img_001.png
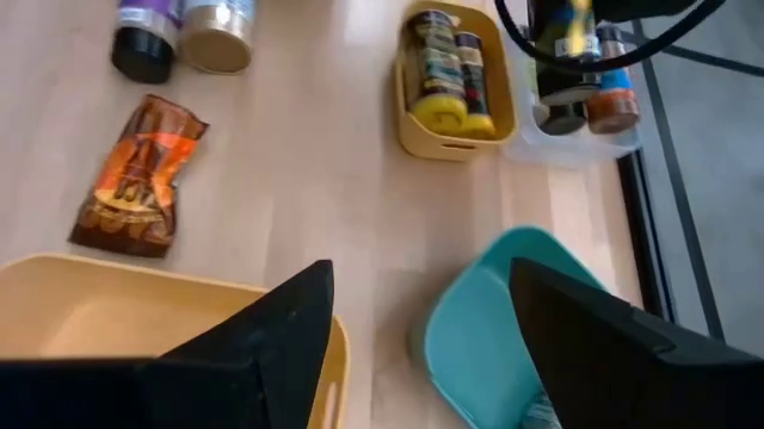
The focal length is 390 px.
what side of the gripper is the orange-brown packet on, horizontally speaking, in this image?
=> Left.
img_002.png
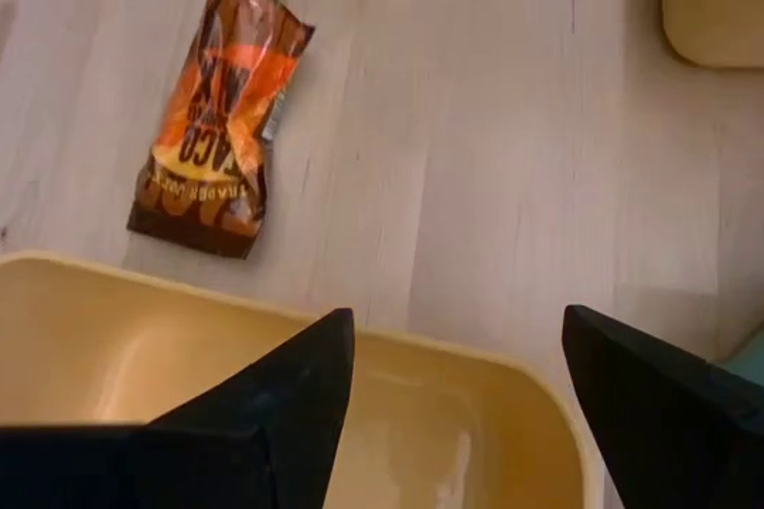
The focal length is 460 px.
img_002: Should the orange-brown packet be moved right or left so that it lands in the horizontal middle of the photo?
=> Right.
